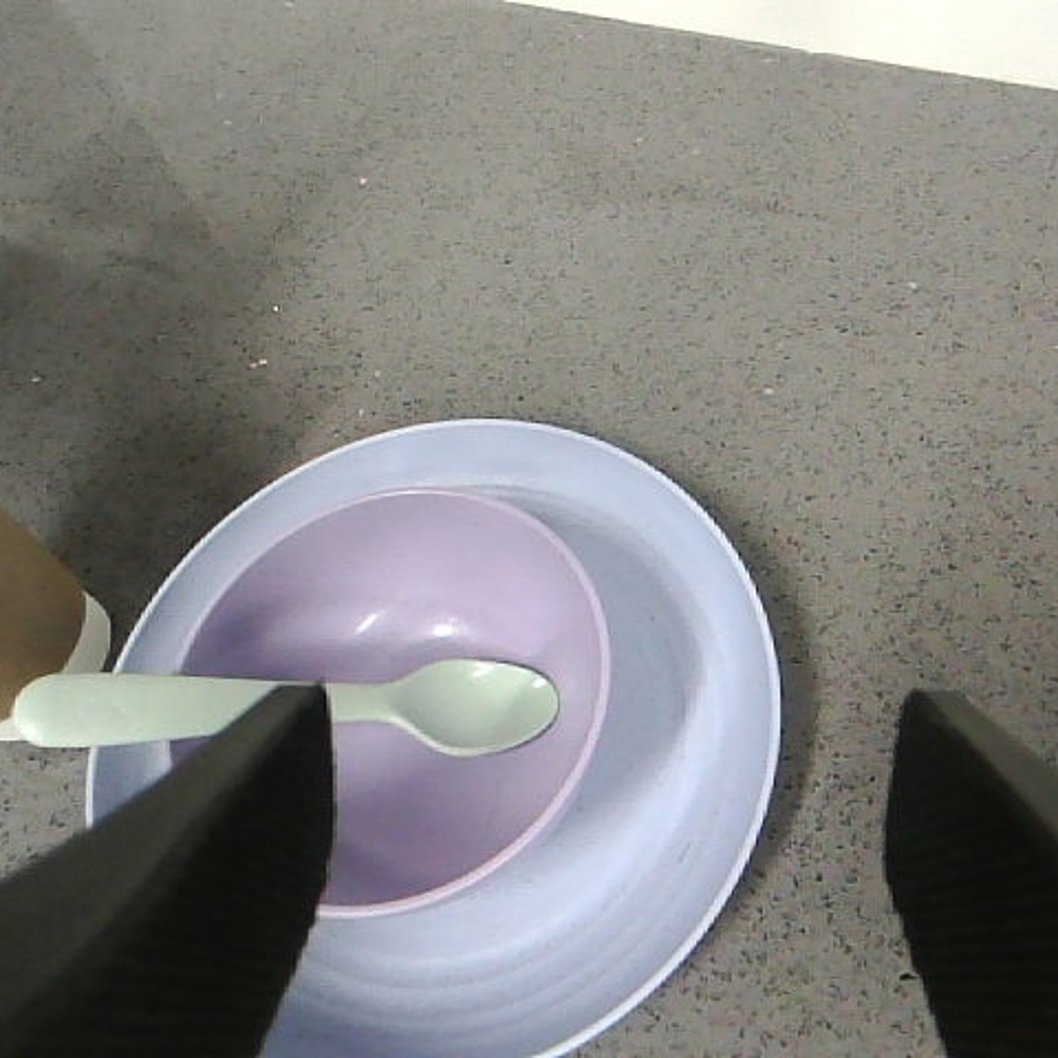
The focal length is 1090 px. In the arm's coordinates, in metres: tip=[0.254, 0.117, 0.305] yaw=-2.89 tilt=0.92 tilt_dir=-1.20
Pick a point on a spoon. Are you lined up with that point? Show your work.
Spoon: at (466, 706)
Going straight down, the gripper lands at: (725, 1005)
Error right in the picture ≈ -0.080 m
Error up in the picture ≈ 0.087 m
Picture right, in the arm's axes = (cos(yaw), sin(yaw)) = (cos(-2.89), sin(-2.89)) = (-0.969, -0.249)
Picture up, in the arm's axes = (-sin(yaw), cos(yaw)) = (0.249, -0.969)
Move = error right × picture right + error up × picture up = -0.080 × (-0.969, -0.249) + 0.087 × (0.249, -0.969) = (0.099, -0.064) m
Goal = tip + move = (0.254, 0.117) + (0.099, -0.064) = (0.353, 0.053) m
Distance to move = √(0.099² + (-0.064)²) = 0.118 m
Lined up (within 0.02 m)? 0.118 ≥ 0.02, so no
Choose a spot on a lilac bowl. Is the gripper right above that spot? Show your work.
Lilac bowl: at (402, 583)
Going straight down, the gripper lands at: (725, 1005)
Error right in the picture ≈ -0.106 m
Error up in the picture ≈ 0.131 m
Picture right, in the arm's axes = (cos(yaw), sin(yaw)) = (cos(-2.89), sin(-2.89)) = (-0.969, -0.249)
Picture up, in the arm's axes = (-sin(yaw), cos(yaw)) = (0.249, -0.969)
Move = error right × picture right + error up × picture up = -0.106 × (-0.969, -0.249) + 0.131 × (0.249, -0.969) = (0.135, -0.101) m
Goal = tip + move = (0.254, 0.117) + (0.135, -0.101) = (0.389, 0.016) m
Distance to move = √(0.135² + (-0.101)²) = 0.169 m
Lined up (within 0.02 m)? 0.169 ≥ 0.02, so no
